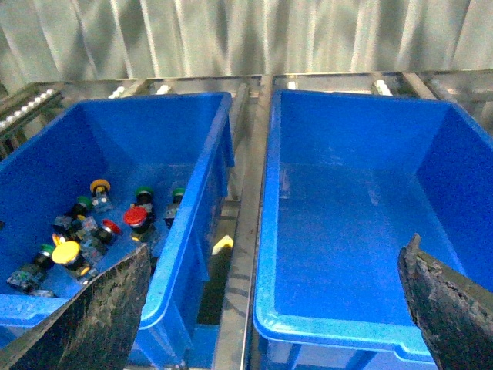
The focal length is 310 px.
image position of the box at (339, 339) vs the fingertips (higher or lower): lower
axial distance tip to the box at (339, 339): 8 centimetres
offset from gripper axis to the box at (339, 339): 7 centimetres to the right, 16 centimetres down
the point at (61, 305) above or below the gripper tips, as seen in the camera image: below
